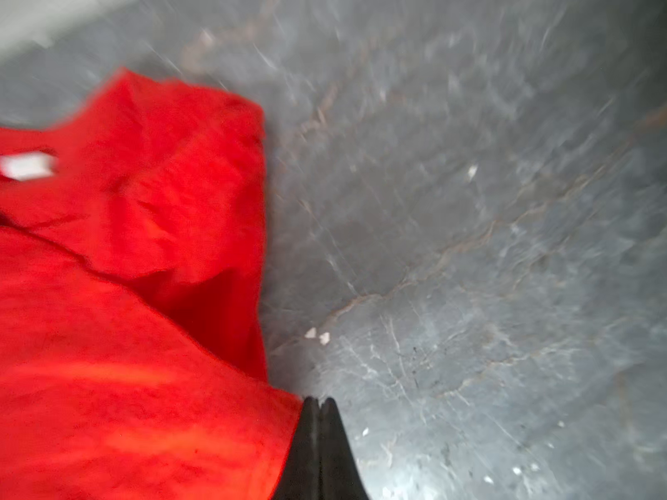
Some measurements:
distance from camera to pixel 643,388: 5.1 inches.
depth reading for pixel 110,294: 5.5 inches.
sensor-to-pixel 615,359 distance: 5.2 inches.
